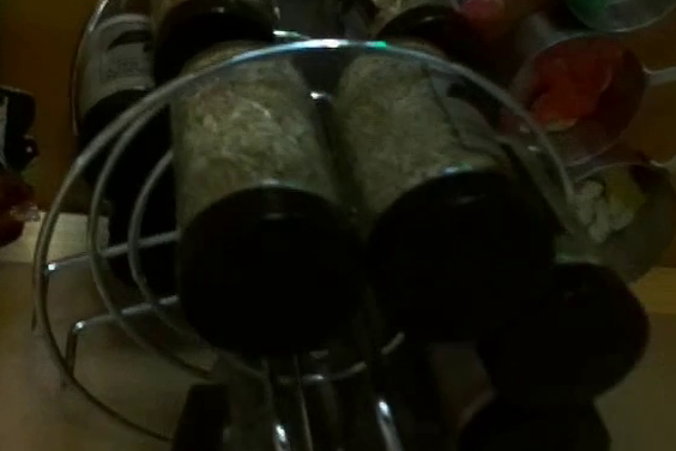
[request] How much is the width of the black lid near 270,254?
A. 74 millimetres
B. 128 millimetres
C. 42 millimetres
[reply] C
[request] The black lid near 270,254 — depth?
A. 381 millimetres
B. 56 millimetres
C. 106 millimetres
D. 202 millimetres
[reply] D
